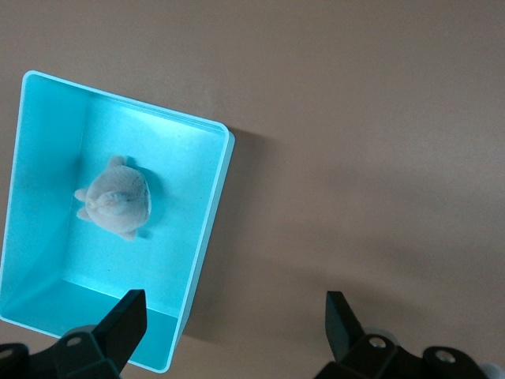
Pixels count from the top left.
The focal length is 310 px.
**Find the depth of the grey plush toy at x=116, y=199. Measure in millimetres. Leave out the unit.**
365

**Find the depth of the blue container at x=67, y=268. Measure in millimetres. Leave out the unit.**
484

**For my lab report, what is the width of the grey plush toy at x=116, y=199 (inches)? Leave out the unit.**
3.2

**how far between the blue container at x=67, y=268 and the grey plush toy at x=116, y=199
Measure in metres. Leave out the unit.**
0.212

